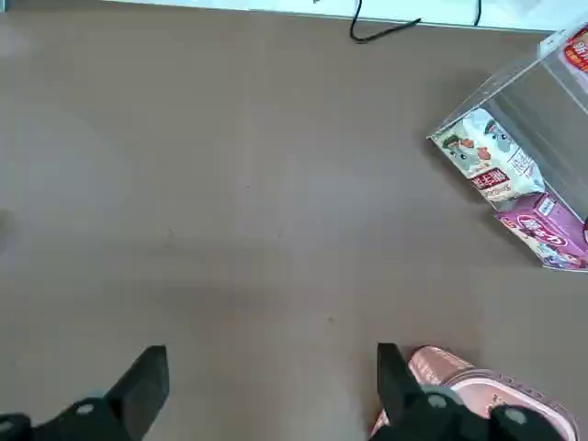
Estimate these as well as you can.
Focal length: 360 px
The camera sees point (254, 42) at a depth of 61.6 centimetres.
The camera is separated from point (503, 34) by 62.3 centimetres.
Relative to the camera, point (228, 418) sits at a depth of 63.3 centimetres.
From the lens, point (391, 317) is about 63.2 centimetres away.
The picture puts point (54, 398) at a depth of 62.8 centimetres.
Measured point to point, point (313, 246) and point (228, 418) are 34.4 centimetres apart.
